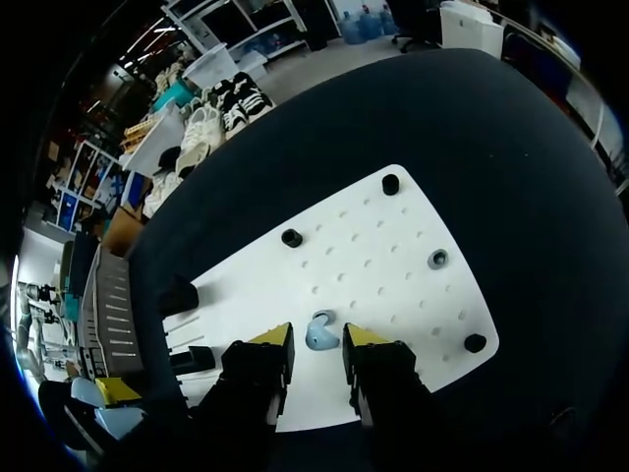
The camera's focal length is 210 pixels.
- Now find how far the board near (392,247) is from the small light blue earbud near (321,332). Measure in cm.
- It's about 7.0 cm.
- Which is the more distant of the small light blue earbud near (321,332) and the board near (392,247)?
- Farther: the board
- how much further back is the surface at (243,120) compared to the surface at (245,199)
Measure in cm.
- 39.7 cm behind.
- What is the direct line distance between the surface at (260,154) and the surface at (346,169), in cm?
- That's roughly 10.4 cm.
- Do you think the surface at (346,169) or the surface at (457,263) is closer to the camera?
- The surface at (457,263) is in front.
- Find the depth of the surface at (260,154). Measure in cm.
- Roughly 20.9 cm from the viewpoint.
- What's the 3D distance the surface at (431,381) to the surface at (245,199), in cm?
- I'd say 22.1 cm.
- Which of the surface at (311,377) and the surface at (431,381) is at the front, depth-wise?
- The surface at (431,381), by the look of it.
